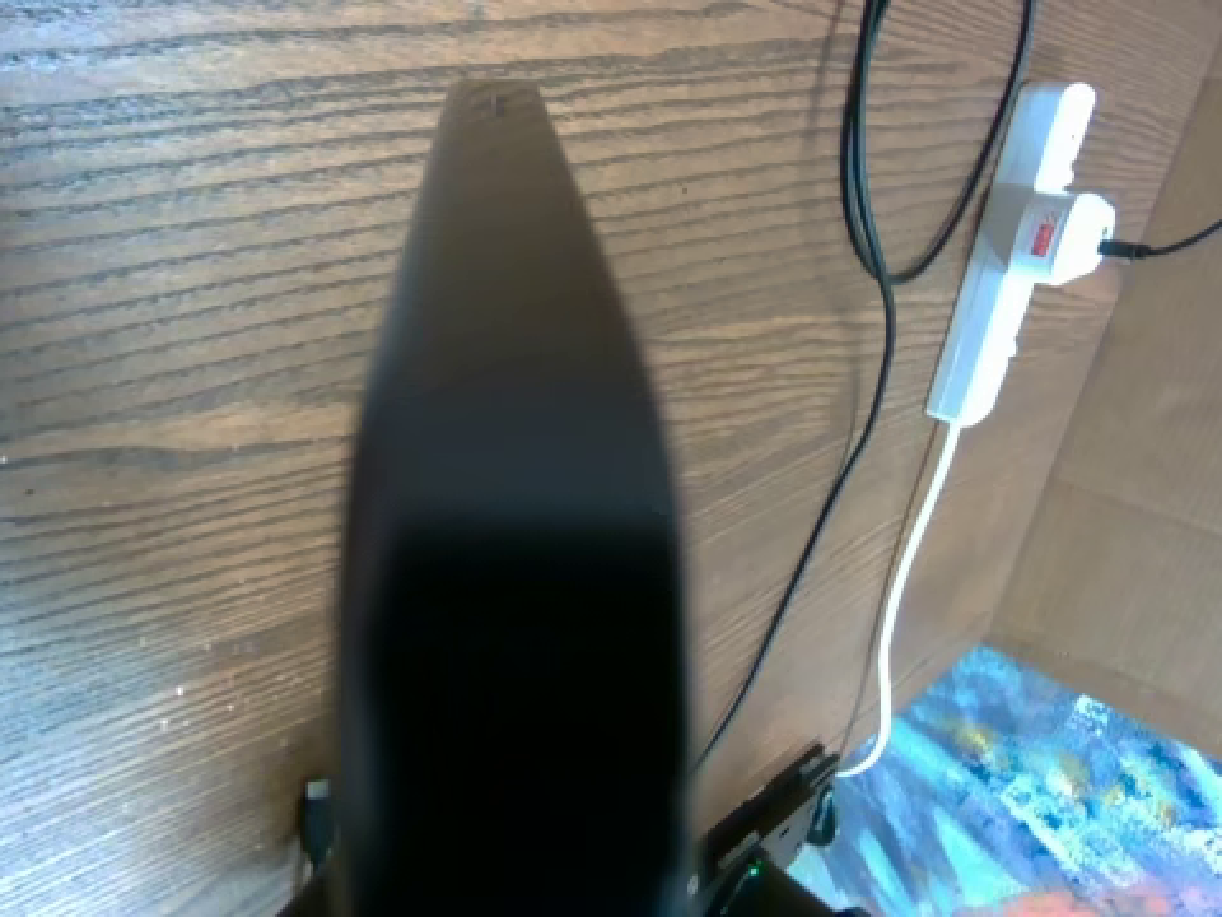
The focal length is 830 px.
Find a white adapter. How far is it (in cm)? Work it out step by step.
Pixel: (1045, 225)
Opposite edges: (994, 403), (1086, 88)
Size in pixels = √((1086 - 994)² + (403 - 88)²) = 328 px
True size ≈ 19.3 cm
Distance = focal length · true size / size in pixels = 830 · 19.3 / 328 = 48.8 cm
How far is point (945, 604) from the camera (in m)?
0.758
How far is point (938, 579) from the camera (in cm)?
71.3
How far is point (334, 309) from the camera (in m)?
0.226
